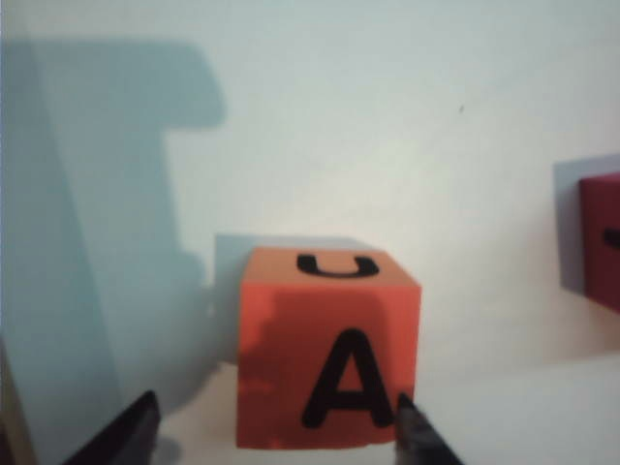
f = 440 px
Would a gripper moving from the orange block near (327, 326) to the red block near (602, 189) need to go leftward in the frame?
no
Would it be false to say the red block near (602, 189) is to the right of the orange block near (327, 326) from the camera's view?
no
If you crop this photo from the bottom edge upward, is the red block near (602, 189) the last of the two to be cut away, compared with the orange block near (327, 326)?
yes
